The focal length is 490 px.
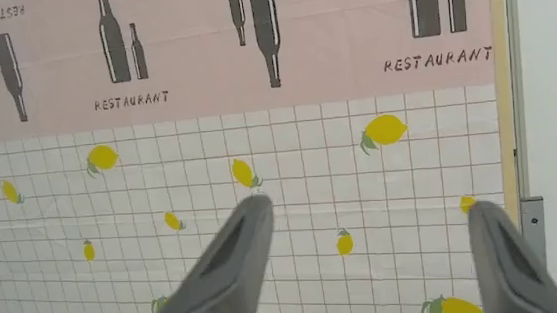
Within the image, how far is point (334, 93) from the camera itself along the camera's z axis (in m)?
0.774

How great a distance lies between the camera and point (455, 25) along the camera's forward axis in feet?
2.231

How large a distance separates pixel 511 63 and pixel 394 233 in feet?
1.034

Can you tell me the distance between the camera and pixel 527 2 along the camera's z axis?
78.0cm

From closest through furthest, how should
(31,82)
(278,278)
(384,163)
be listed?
(384,163), (278,278), (31,82)

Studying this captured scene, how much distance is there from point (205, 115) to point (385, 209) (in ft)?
1.143

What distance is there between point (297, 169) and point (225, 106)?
0.536ft

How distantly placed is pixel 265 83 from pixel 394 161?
0.246 m

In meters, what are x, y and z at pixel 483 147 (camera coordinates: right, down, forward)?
(0.301, -0.013, 0.690)

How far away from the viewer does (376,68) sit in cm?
73.9

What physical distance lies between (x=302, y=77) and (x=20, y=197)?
0.676 m

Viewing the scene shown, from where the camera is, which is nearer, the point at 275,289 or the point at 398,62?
the point at 398,62

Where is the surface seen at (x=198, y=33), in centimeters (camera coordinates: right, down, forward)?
(-12.9, -20.4, 85.2)

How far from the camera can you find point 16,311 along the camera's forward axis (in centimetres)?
118.3

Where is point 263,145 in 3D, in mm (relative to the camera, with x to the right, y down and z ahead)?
(-22, -18, 844)

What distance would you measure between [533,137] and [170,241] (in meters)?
0.692

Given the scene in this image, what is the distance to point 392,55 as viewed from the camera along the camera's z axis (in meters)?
0.725

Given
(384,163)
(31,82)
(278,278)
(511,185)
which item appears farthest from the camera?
(31,82)

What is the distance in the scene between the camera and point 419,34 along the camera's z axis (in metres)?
0.704

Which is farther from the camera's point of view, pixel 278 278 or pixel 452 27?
pixel 278 278

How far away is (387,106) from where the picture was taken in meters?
0.742

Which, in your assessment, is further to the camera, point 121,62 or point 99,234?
point 99,234

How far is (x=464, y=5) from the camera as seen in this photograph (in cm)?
67.0
